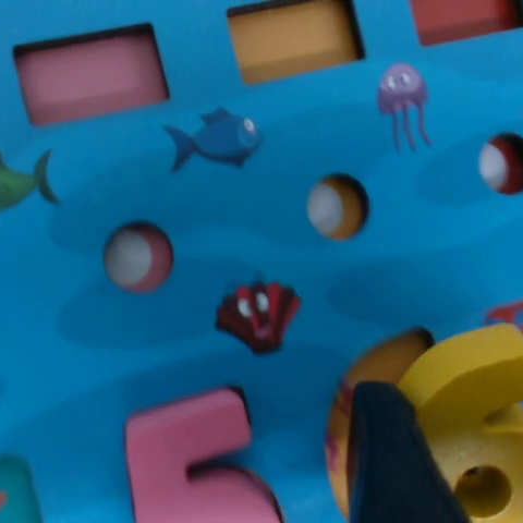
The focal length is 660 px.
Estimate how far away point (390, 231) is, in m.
0.14
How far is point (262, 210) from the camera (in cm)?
13.0
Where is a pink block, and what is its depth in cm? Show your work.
Pixel: (107, 75)
Edges: (22, 90), (161, 67)
Size in the image = sqrt((161 - 22)^2 + (90 - 67)^2) = 141 px
True size: about 2.7 cm
Depth = focal length * true size / size in the image = 660 * 2.7 / 141 = 12.6 cm
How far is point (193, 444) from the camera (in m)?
0.12
